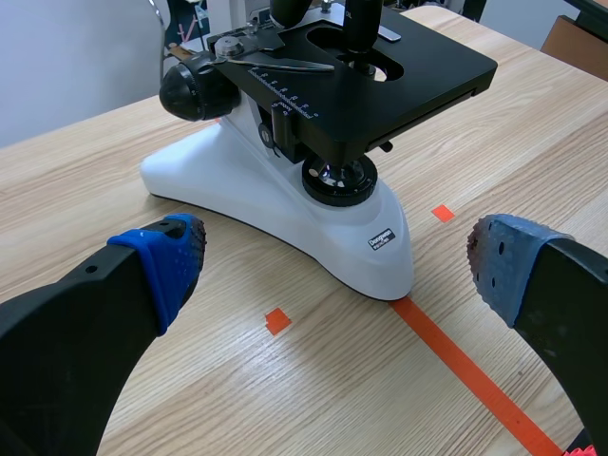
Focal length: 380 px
camera-to-spot at pixel [507, 256] distance - 10 cm
depth of the spot at pixel [335, 240] - 31 cm
how much farther the spot at pixel [118, 430] is than the spot at pixel [543, 275] - 18 cm
depth reading for the spot at pixel [241, 180] - 35 cm
farther object (the spot at pixel [225, 160] | the spot at pixel [515, 316]) - the spot at pixel [225, 160]
